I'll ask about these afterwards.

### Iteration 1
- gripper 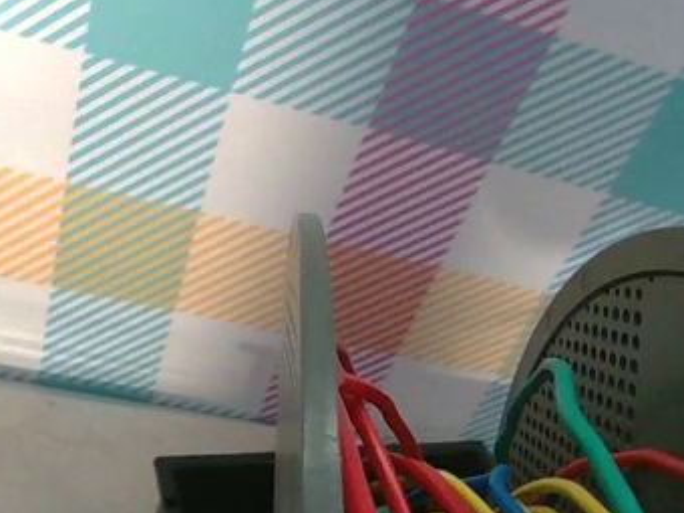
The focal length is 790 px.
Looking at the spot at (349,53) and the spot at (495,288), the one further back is the spot at (495,288).

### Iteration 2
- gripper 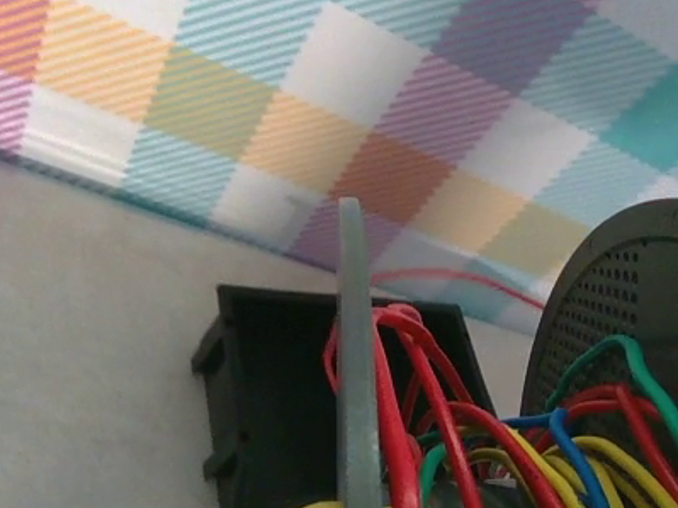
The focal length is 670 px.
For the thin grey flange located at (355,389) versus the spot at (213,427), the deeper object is the spot at (213,427).
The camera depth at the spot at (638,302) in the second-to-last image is 14 centimeters.

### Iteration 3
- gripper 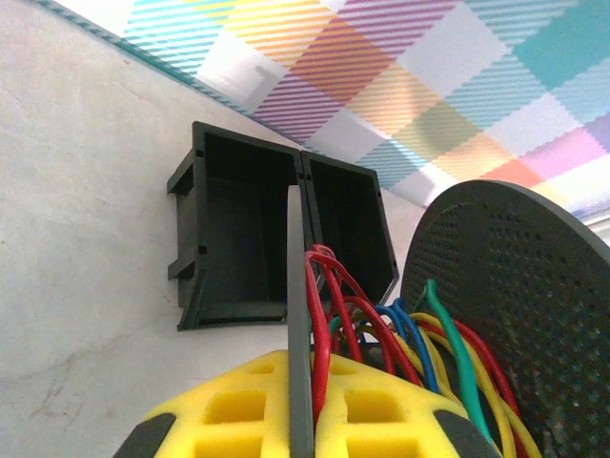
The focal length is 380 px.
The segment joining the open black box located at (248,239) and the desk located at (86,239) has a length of 16 centimeters.
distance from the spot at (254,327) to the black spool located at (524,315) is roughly 32 centimeters
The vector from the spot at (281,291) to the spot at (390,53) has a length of 29 centimeters.

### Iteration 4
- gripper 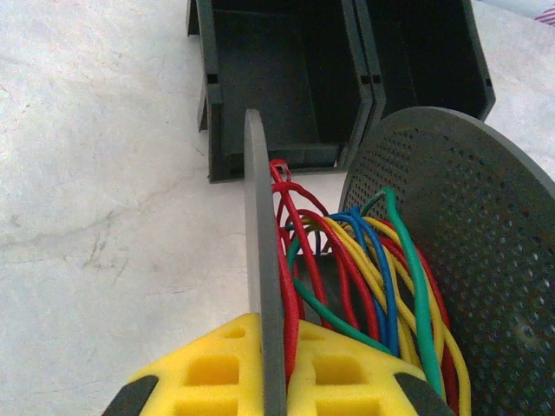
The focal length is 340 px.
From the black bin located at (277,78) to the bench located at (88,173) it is 18 centimeters.
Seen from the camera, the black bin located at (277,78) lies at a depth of 32 centimeters.
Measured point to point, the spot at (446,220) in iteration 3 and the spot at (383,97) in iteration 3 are 38 centimeters apart.

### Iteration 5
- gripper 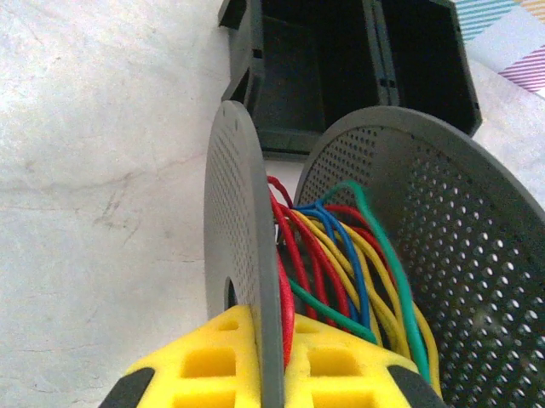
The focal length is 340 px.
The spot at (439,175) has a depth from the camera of 11 centimeters.
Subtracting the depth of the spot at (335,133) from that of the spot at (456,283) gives -5 centimeters.
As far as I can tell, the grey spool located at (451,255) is 11 centimeters from the camera.
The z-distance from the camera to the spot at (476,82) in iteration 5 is 48 centimeters.
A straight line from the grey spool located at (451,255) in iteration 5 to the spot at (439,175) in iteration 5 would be 3 centimeters long.
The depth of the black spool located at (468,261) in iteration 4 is 11 centimeters.
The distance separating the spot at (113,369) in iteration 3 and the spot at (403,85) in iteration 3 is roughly 43 centimeters.
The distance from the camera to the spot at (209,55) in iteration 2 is 53 centimeters.
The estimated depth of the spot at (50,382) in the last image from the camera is 20 centimeters.
